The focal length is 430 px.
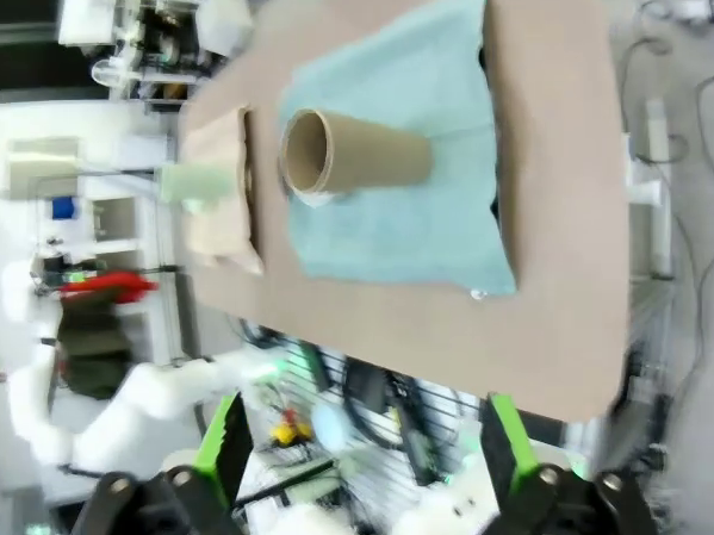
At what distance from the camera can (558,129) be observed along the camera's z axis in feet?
1.25

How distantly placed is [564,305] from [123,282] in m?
4.07

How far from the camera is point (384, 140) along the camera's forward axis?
1.409 ft

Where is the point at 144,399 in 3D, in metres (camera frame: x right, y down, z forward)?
(-0.514, 0.316, 0.926)

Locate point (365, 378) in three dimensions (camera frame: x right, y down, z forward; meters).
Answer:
(0.017, 0.228, 0.870)

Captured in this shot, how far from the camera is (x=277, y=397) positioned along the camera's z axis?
113.6 centimetres

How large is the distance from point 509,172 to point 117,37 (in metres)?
3.35

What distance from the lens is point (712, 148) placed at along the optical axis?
0.84 meters

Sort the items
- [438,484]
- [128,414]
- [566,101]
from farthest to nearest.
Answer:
[128,414], [438,484], [566,101]

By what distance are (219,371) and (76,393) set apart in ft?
11.73

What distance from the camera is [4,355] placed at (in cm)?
320.0

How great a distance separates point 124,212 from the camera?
3.95 meters

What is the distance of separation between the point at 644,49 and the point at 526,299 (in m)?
1.06

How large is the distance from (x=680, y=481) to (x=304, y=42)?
4.929 feet

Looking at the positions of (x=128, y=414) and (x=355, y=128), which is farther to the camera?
(x=128, y=414)

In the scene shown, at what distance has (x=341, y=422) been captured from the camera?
91.0cm

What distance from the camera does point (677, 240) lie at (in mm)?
958

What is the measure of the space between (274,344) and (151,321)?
3593mm

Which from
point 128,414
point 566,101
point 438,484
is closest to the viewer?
point 566,101

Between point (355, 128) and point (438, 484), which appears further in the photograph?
point (438, 484)

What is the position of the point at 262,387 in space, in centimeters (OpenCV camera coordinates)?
(-26.0, 33.0, 114.0)

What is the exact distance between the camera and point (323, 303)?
72.1 centimetres

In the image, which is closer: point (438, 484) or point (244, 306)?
point (438, 484)
